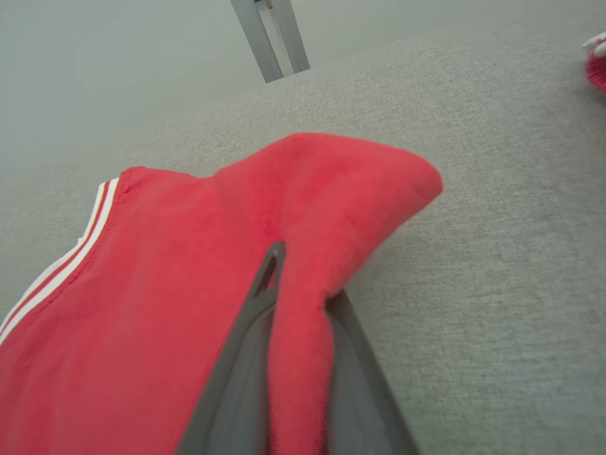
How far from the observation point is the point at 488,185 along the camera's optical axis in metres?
0.15

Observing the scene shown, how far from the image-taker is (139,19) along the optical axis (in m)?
0.55

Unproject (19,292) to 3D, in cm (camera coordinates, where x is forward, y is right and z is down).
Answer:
(21.6, -21.1, 4.9)

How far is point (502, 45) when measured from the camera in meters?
0.23

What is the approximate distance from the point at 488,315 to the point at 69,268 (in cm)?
23.7

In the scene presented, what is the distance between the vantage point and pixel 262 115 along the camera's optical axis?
0.27m

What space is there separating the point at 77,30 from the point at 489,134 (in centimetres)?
73.4

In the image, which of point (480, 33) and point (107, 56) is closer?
point (480, 33)

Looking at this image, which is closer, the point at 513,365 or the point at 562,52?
the point at 513,365

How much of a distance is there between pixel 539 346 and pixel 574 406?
0.02 m

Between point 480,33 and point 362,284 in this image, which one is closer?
point 362,284

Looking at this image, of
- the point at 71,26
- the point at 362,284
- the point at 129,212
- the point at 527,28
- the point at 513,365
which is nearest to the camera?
the point at 513,365

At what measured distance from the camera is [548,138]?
16.1cm

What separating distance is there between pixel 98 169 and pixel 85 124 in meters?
0.54

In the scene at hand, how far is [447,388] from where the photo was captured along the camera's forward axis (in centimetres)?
11.0

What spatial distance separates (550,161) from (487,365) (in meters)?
0.10

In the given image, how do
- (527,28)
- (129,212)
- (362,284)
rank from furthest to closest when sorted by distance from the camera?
1. (527,28)
2. (129,212)
3. (362,284)

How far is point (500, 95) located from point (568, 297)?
0.13 metres

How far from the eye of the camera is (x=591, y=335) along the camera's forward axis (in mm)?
107

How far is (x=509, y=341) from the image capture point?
4.44 inches

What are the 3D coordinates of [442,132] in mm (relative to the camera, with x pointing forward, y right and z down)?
(186, 81, -55)

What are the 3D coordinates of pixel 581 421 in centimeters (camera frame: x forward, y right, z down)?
(9.5, 8.4, 5.9)

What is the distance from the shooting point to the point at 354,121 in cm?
22.1
